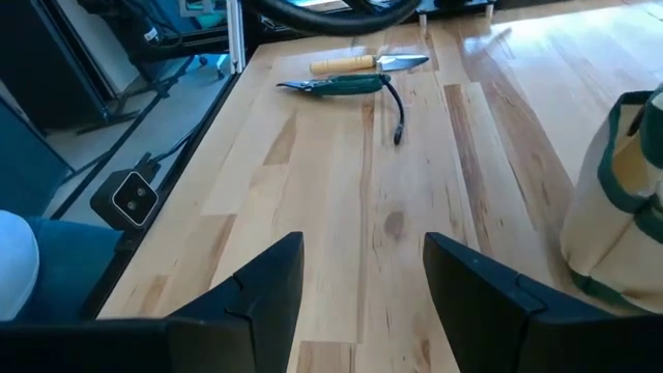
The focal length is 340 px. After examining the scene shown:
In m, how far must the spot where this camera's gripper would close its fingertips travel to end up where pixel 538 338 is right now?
0.058

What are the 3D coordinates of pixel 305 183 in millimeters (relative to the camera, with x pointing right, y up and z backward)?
(-34, 3, -350)

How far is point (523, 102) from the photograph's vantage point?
0.382 meters

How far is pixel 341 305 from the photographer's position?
25.0 centimetres

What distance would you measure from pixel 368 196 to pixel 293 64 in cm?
32.5

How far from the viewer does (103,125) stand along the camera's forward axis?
225.2cm

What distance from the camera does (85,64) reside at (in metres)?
2.237

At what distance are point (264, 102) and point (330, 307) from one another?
1.080 feet

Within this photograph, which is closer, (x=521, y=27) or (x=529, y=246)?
(x=529, y=246)

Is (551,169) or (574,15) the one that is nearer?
(551,169)

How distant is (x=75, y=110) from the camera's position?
7.254ft

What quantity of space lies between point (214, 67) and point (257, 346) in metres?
2.875

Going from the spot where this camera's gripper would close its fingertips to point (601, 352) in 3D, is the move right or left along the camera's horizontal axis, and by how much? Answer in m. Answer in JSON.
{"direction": "right", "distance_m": 0.025}

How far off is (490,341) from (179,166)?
1.345 ft

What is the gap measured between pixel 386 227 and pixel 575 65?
0.332 metres

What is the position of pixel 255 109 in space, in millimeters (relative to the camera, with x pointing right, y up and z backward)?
(-117, 109, -473)

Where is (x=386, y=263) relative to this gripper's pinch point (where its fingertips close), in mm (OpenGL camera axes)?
(28, -43, -159)

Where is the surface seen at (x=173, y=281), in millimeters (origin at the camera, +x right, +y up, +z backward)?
(-143, -82, -290)

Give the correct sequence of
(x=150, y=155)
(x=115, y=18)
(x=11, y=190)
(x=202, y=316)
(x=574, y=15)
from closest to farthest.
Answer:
(x=202, y=316) < (x=150, y=155) < (x=574, y=15) < (x=115, y=18) < (x=11, y=190)

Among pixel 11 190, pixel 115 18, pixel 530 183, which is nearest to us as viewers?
pixel 530 183

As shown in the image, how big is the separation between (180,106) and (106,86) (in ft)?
2.113

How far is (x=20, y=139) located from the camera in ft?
5.465

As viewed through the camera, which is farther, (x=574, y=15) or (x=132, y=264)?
(x=574, y=15)

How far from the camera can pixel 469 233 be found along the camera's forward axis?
0.902 ft

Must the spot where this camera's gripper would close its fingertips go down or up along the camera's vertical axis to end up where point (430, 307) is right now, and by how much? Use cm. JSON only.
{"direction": "down", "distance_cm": 6.7}

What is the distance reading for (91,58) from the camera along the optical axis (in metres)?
2.291

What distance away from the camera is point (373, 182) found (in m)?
0.335
